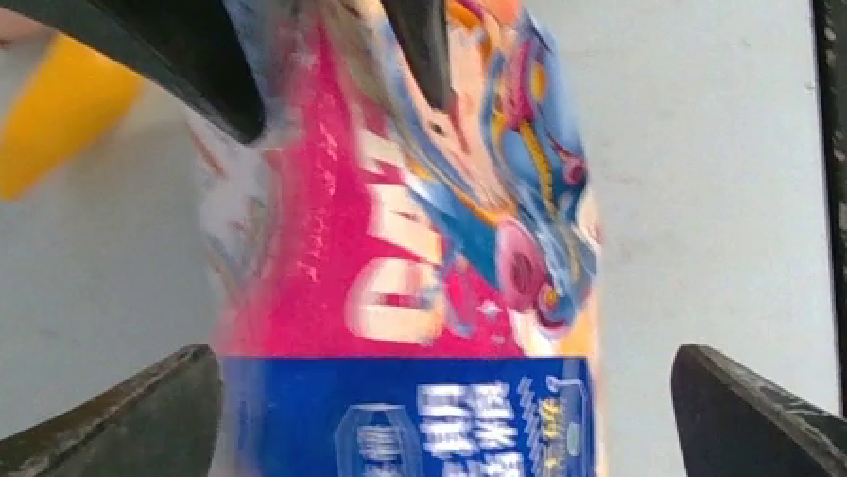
* **forward gap from the gripper tips along the gripper's pointing direction to the smooth yellow plastic scoop at column 84, row 89:** 11.4 in
* **the smooth yellow plastic scoop at column 84, row 89 side relative to gripper (left/right):** left
